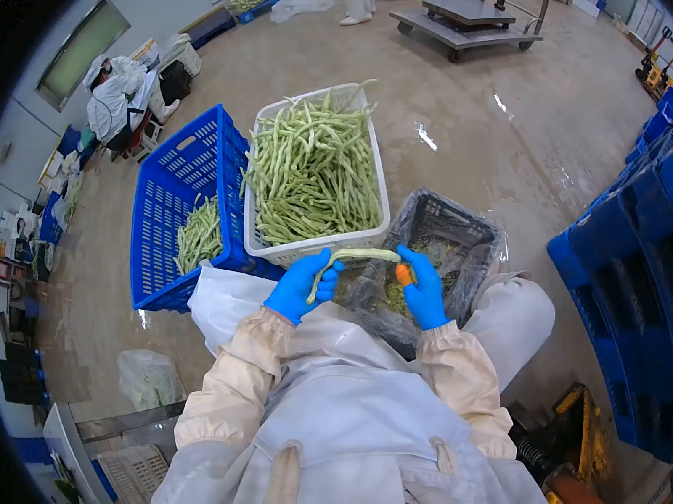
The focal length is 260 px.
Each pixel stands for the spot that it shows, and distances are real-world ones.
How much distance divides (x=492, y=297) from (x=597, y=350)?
650 mm

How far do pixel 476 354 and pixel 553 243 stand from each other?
59.6 cm

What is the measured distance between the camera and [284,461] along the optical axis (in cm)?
16.6

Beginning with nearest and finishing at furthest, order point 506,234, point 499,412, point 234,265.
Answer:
point 499,412 → point 234,265 → point 506,234

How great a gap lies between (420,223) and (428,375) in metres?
0.52

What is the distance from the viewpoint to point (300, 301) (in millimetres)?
386

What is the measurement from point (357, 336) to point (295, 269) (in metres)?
0.22

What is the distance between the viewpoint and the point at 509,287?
0.39 metres

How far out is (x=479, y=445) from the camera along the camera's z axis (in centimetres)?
22.7

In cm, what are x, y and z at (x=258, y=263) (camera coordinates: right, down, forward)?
(-22.6, 3.2, 72.9)

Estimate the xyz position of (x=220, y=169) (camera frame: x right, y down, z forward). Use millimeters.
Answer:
(-331, -234, 652)

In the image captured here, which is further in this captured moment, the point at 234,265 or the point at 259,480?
the point at 234,265

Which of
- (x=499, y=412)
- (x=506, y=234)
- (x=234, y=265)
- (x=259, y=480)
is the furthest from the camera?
(x=506, y=234)

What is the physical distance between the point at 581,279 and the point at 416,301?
63.6 centimetres

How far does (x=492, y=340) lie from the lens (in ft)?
1.15

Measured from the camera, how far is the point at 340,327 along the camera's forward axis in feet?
1.75

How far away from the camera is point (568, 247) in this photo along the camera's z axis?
55.0 centimetres

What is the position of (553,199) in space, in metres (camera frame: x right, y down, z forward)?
(0.777, -0.210, 0.680)

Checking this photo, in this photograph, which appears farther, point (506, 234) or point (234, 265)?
point (506, 234)

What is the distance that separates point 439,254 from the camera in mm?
783

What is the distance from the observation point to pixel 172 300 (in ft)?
2.23

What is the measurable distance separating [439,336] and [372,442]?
0.22m

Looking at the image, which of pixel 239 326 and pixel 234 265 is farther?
pixel 234 265
